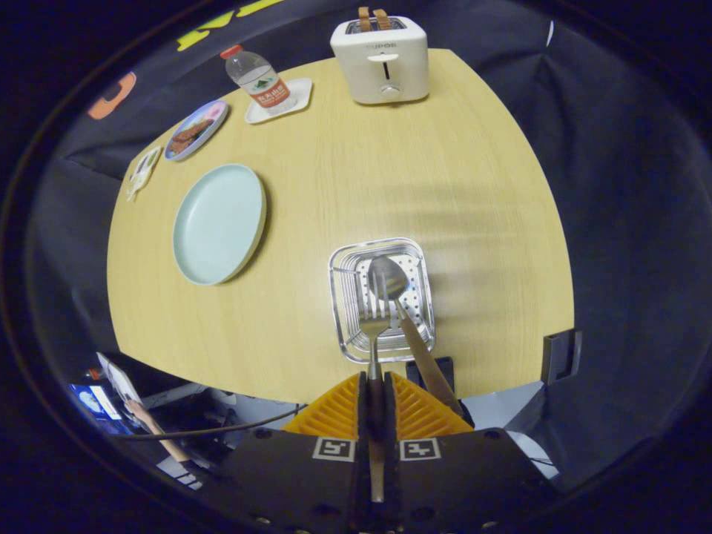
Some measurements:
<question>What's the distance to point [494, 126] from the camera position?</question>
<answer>approximately 27.0 cm</answer>
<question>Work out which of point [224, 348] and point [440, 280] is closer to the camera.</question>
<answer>point [440, 280]</answer>
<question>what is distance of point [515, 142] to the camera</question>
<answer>approximately 26.2 cm</answer>
